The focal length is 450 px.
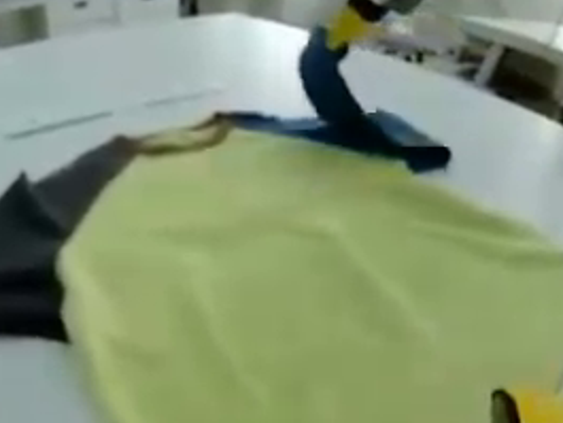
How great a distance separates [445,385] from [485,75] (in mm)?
2203

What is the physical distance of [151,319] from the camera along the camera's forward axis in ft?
0.808

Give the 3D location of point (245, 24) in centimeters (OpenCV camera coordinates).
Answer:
(-8.2, -47.0, 106.7)

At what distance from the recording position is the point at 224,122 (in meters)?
0.492

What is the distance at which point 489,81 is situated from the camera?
81.81 inches

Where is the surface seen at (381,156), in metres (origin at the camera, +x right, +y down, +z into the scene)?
(0.100, -0.054, 0.439)

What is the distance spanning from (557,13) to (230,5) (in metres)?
3.034

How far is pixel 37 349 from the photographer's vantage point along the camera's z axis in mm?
221

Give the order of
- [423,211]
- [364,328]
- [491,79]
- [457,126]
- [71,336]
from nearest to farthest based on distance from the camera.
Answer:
[71,336], [364,328], [423,211], [457,126], [491,79]

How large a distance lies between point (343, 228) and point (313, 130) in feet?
0.553

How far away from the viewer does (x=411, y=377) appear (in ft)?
0.757

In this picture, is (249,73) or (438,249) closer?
(438,249)

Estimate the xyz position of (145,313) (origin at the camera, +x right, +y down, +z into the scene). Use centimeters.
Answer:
(-7.8, 6.0, 25.0)

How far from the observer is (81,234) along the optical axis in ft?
0.980

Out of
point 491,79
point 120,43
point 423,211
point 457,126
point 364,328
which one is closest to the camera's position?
point 364,328

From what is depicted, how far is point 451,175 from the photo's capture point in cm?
43.9

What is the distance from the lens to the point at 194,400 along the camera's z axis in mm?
207

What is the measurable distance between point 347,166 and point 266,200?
0.323 feet

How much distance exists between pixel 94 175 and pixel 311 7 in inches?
122.28

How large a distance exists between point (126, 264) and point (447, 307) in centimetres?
21.2

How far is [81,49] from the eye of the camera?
806 millimetres

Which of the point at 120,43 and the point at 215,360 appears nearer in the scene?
the point at 215,360
